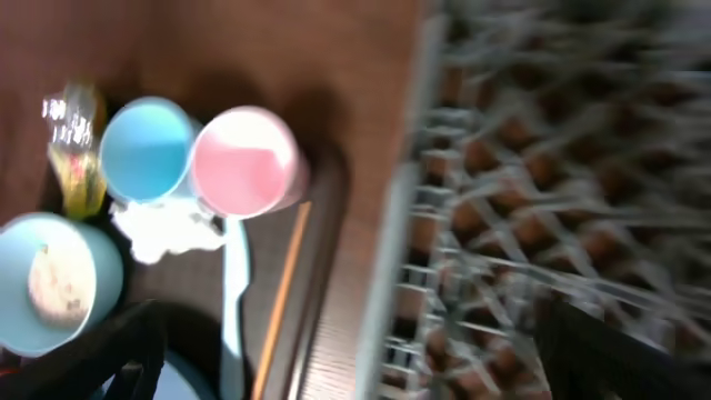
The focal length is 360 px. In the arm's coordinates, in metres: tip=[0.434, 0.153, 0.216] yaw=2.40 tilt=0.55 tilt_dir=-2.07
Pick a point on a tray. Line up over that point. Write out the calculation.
Tray: pixel (181, 281)
Going straight down, the gripper lands at: (382, 278)
Offset right in the picture ≈ -0.195 m
Offset up in the picture ≈ -0.019 m
Picture right, in the arm's axes = (cos(yaw), sin(yaw)) = (cos(2.40), sin(2.40)) = (-0.737, 0.675)
Picture up, in the arm's axes = (-sin(yaw), cos(yaw)) = (-0.675, -0.737)
Move = offset right × picture right + offset up × picture up = -0.195 × (-0.737, 0.675) + (-0.019) × (-0.675, -0.737) = (0.157, -0.118) m
New position = tip + move = (0.434, 0.153) + (0.157, -0.118) = (0.591, 0.035) m
Length of the move = √(0.157² + (-0.118)²) = 0.196 m
Lined up to begin with (within 0.02 m)? 0.196 ≥ 0.02, so no
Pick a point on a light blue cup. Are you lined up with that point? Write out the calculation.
Light blue cup: pixel (30, 338)
Going straight down, the gripper lands at: (382, 278)
Offset right in the picture ≈ -0.321 m
Offset up in the picture ≈ -0.069 m
Picture right, in the arm's axes = (cos(yaw), sin(yaw)) = (cos(2.40), sin(2.40)) = (-0.737, 0.675)
Picture up, in the arm's axes = (-sin(yaw), cos(yaw)) = (-0.675, -0.737)
Move = offset right × picture right + offset up × picture up = -0.321 × (-0.737, 0.675) + (-0.069) × (-0.675, -0.737) = (0.283, -0.166) m
New position = tip + move = (0.434, 0.153) + (0.283, -0.166) = (0.717, -0.013) m
Length of the move = √(0.283² + (-0.166)²) = 0.328 m
Lined up (within 0.02 m)? 0.328 ≥ 0.02, so no
